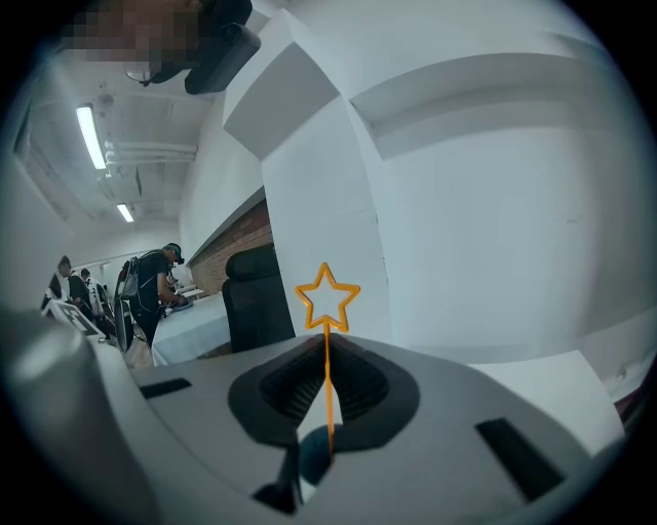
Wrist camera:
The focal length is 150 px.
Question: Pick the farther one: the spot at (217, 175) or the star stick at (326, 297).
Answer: The spot at (217, 175).

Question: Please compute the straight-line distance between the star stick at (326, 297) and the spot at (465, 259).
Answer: 417 millimetres.

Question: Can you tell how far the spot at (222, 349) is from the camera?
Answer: 826 millimetres.

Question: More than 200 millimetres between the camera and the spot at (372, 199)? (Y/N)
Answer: Y.

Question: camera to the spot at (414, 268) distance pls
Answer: 444 millimetres.

